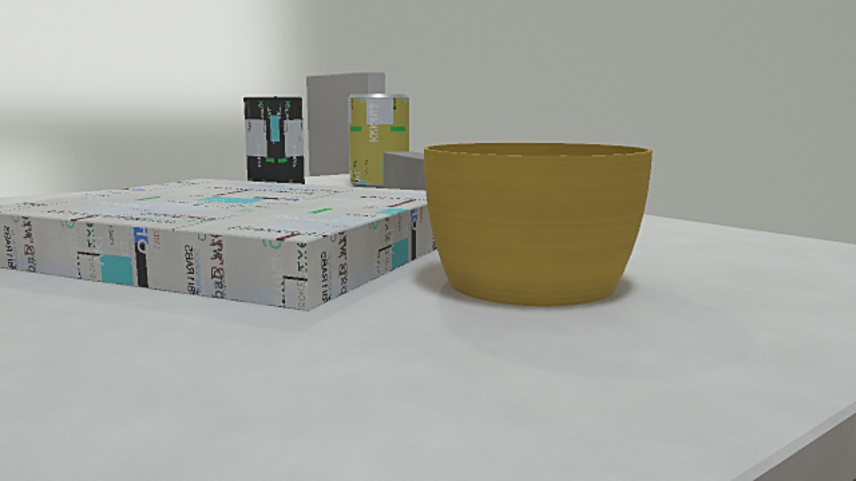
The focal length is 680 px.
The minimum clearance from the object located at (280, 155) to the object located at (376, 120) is 211 millimetres.
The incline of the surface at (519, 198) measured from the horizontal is 86°.
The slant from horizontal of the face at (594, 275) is 72°.
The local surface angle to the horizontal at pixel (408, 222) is 90°.
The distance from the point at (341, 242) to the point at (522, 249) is 92 millimetres.
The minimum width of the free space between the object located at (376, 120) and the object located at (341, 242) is 251 millimetres.
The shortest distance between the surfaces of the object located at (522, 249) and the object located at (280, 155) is 210 millimetres.
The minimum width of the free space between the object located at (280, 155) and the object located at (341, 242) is 4 millimetres.
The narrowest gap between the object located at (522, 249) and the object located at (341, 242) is 26 millimetres.
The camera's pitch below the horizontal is 11°.
